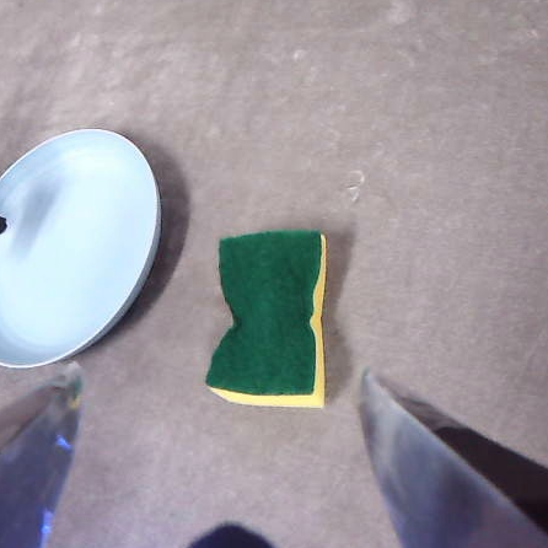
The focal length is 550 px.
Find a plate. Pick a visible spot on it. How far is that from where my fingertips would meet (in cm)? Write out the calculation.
Where the fingertips would meet: pixel (221, 383), depth ≈ 13.4 cm
Plate: pixel (44, 286), depth ≈ 44.8 cm
Forward = object depth - fingertip depth = 44.8 - 13.4 = 31.4 cm
Right of the fingertips ≈ -14.3 cm
Down from the fingertips ≈ -1.7 cm
Total distance = √(forward² + right² + down²) = √(31.4² + (-14.3)² + (-1.7)²) = 34.5 cm
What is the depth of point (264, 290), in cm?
32.7
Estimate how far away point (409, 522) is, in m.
0.107
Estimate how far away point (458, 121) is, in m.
0.345
